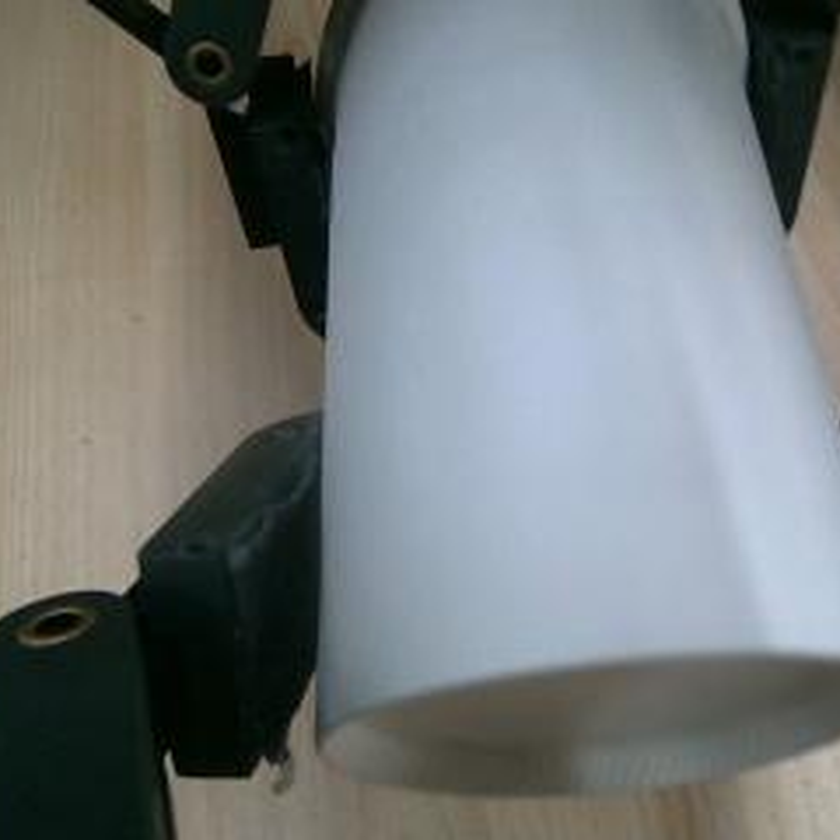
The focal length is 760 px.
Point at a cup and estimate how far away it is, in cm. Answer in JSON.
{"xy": [558, 351], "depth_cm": 6.3}
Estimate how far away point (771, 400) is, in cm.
6.6
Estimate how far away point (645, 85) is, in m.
0.076
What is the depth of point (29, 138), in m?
0.222
